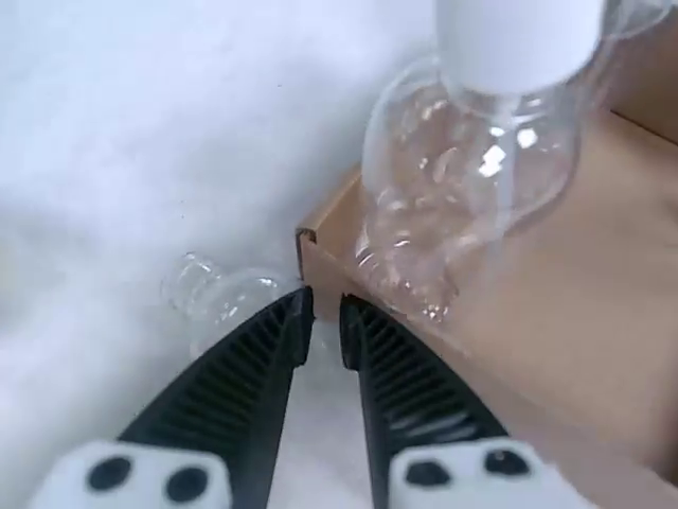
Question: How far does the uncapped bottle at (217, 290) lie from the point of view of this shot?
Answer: 17.5 centimeters or so.

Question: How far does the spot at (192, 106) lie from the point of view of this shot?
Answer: 21.7 centimeters or so.

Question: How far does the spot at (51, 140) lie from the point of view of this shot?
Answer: 20.6 centimeters or so.

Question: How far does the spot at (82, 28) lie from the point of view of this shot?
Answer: 23.9 centimeters or so.

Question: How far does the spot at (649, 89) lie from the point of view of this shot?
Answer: 19.0 centimeters or so.

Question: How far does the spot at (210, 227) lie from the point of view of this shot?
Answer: 18.9 centimeters or so.

